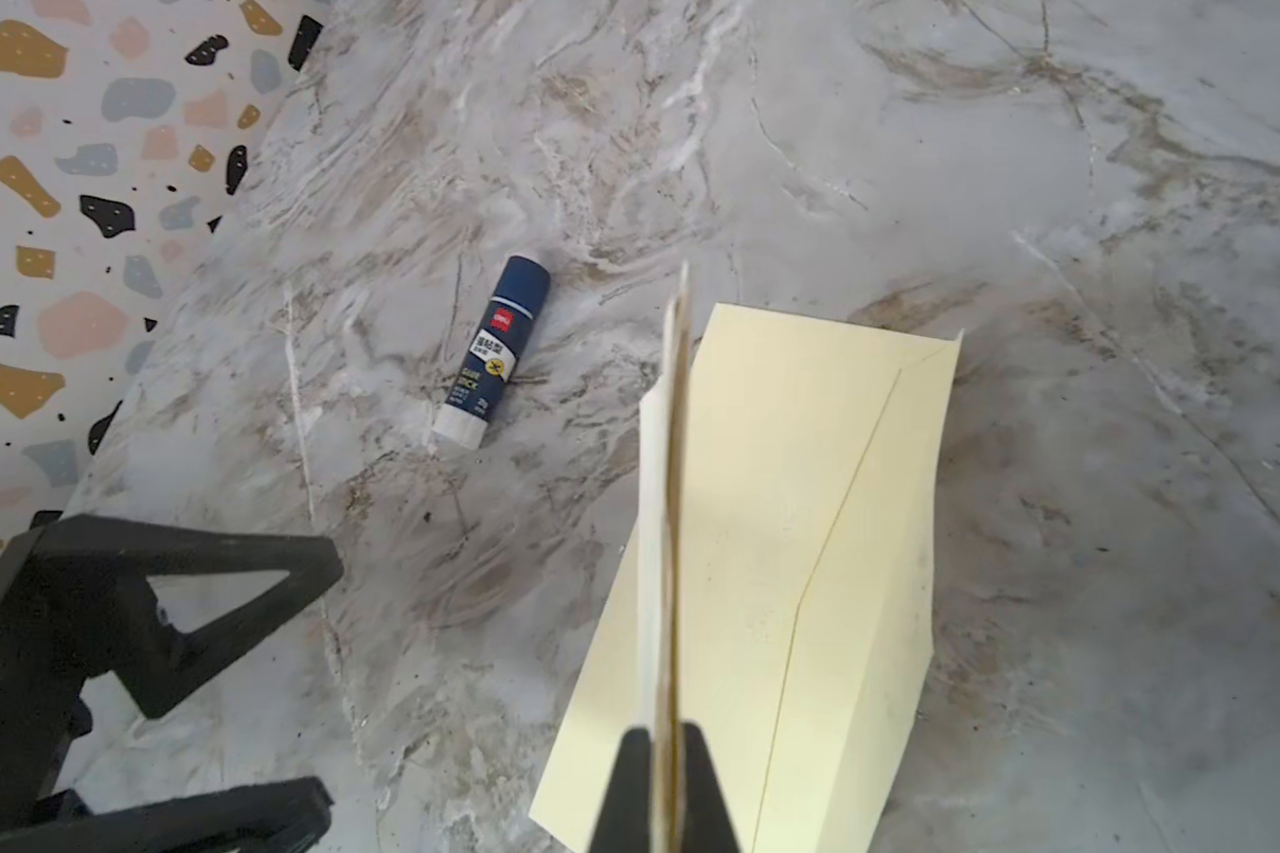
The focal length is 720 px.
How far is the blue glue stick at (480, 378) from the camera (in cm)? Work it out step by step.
Actual size ≈ 10.0 cm
Endpoints: (451, 443), (535, 261)
Apparent size = √((535 - 451)² + (443 - 261)²) = 200 px
Distance from the camera = focal length · actual size / apparent size = 720 · 10.0 / 200 = 36.0 cm
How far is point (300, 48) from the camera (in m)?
0.746
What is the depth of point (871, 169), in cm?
33.2
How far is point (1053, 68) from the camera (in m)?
0.308
